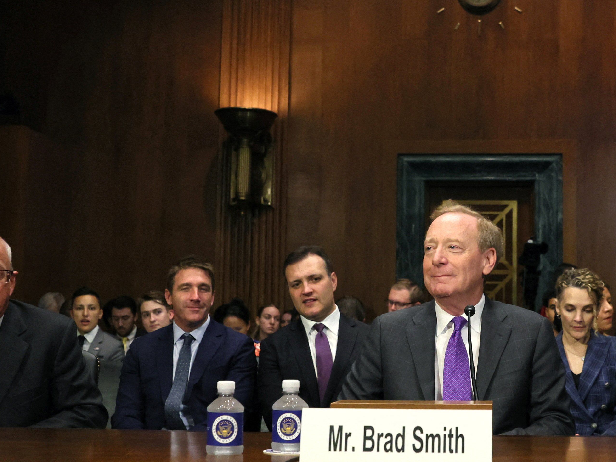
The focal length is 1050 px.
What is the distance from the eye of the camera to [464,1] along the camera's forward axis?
7712mm

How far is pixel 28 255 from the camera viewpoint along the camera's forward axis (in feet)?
25.4

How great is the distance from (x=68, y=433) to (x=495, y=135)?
5743 millimetres

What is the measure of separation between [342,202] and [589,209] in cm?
181

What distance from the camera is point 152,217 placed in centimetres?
813

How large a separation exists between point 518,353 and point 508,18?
540cm

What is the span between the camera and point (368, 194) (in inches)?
307

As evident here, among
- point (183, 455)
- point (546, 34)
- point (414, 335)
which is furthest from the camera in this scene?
point (546, 34)

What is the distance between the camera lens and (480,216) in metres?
2.82

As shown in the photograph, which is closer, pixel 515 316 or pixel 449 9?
pixel 515 316

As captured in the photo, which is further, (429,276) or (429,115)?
(429,115)

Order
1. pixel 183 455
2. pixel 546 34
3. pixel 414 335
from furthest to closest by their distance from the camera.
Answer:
1. pixel 546 34
2. pixel 414 335
3. pixel 183 455

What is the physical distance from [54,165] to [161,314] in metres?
2.47

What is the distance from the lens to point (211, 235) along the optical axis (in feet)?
26.3

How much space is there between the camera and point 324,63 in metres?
7.92

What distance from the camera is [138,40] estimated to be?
826cm

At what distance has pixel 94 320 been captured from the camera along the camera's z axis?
709 centimetres

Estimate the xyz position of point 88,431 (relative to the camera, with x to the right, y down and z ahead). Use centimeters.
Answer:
(-47, 44, 238)

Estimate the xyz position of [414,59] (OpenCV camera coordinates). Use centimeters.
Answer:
(79, -128, 780)

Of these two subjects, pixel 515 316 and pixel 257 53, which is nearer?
pixel 515 316

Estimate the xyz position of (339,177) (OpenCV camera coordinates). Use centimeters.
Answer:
(23, -40, 784)

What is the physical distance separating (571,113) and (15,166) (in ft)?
13.1

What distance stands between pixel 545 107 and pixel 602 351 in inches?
161
